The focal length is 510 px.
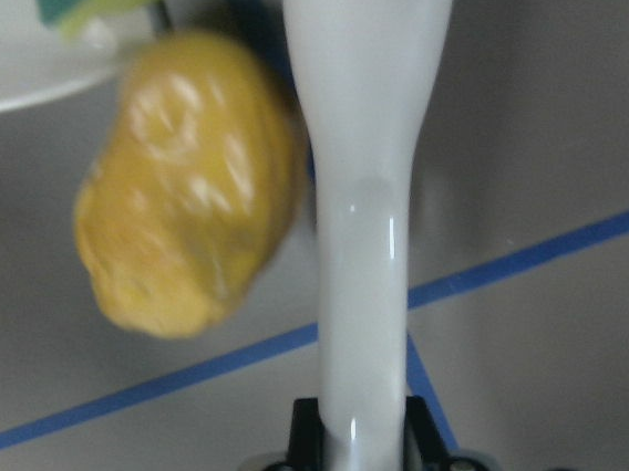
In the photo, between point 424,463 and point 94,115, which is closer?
point 424,463

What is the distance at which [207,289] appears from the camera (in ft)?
0.521

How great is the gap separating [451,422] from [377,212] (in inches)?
6.62

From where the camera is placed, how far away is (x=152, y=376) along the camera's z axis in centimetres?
23.5

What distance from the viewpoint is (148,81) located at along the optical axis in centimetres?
14.1

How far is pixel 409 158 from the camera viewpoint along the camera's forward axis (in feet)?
0.383

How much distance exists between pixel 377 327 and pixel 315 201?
8.1 centimetres

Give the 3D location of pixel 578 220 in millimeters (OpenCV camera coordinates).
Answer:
(101, -6, 194)

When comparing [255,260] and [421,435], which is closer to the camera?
[421,435]

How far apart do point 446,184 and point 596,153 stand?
0.176 ft

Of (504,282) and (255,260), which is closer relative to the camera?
(255,260)

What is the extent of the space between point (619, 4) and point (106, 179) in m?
0.167

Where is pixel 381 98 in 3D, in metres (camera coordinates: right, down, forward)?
(0.014, -0.029, 0.109)

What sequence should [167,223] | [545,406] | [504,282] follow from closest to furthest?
[167,223] < [504,282] < [545,406]

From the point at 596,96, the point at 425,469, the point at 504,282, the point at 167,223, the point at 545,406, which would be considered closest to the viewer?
the point at 425,469

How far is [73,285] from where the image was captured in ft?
0.695

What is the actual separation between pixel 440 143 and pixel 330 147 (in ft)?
0.266

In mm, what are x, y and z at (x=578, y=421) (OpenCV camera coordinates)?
(127, 90, 243)

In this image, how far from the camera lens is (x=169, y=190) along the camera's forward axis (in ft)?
0.481

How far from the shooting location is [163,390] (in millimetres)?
238

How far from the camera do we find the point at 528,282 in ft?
0.679

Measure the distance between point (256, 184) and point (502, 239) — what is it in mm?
105

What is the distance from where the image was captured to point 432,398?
0.780ft
